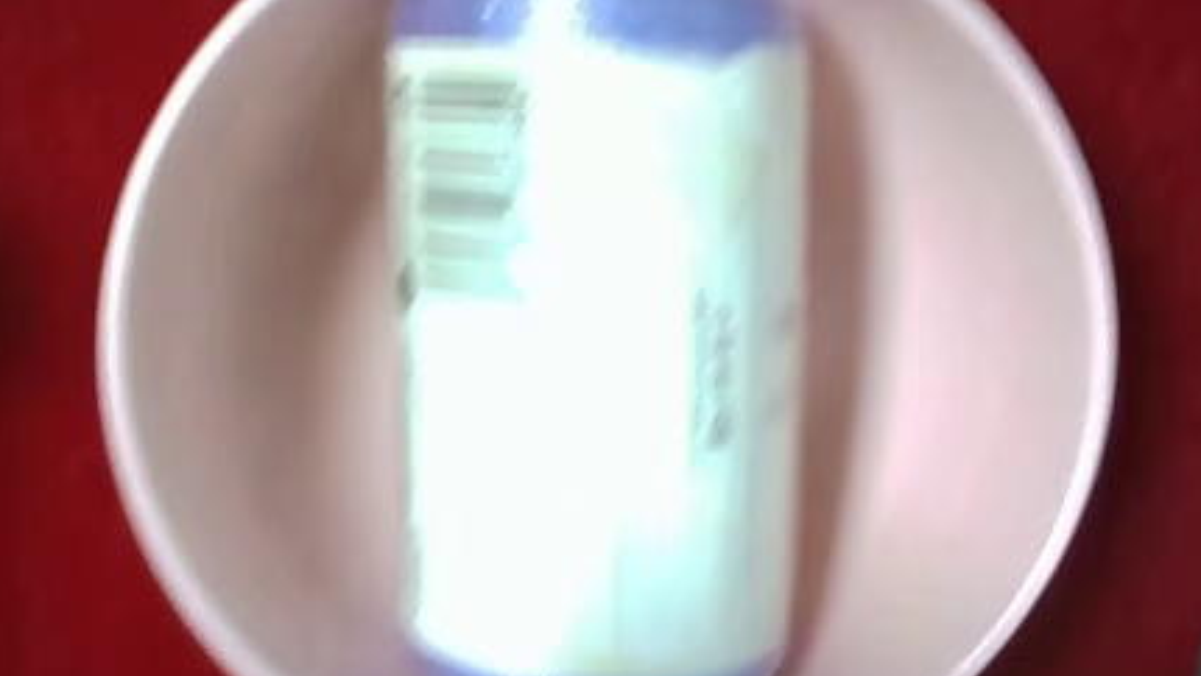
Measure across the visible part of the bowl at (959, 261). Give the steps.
Physical size ~ 15.0 cm
Edge pixels: (99, 338), (1113, 338)
Size in the image = 1113 - 99 = 1014 px
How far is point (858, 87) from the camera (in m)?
0.280
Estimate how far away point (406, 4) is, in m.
0.253
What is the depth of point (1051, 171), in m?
0.251
